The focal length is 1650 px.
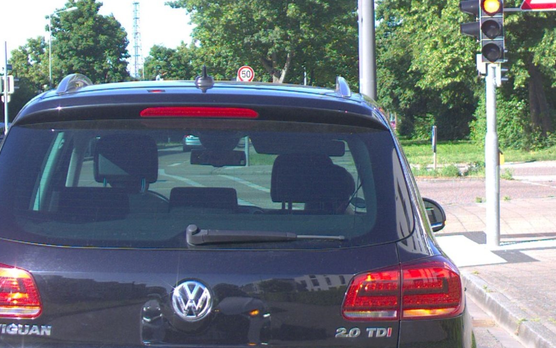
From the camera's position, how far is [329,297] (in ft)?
15.4

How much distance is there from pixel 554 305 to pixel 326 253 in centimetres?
855

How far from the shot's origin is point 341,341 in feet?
15.4

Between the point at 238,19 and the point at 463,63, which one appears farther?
the point at 238,19

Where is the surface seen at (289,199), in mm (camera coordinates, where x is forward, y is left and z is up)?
(4833, -35, -74)

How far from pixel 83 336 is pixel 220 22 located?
63.4m

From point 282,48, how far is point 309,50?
149 cm

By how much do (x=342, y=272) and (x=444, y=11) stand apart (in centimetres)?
4625

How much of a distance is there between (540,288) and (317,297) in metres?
9.92

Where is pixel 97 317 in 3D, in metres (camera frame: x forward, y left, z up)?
(4.70, 0.51, -0.41)

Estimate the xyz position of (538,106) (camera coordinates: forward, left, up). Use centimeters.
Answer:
(5874, -933, 240)

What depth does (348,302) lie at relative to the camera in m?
4.68

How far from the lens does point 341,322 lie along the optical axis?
4.70 meters

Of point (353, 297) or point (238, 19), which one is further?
point (238, 19)

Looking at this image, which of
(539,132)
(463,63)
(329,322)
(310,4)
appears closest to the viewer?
(329,322)

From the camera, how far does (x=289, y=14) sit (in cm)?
6696

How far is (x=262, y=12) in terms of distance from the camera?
224 feet

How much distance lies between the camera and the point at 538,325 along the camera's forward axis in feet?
38.7

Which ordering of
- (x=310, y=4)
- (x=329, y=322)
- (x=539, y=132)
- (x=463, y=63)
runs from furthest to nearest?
1. (x=310, y=4)
2. (x=539, y=132)
3. (x=463, y=63)
4. (x=329, y=322)

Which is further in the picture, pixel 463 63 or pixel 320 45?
pixel 320 45

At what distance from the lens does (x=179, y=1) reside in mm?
69788

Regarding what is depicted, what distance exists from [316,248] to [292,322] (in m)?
0.23

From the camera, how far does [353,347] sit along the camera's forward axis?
15.5 feet
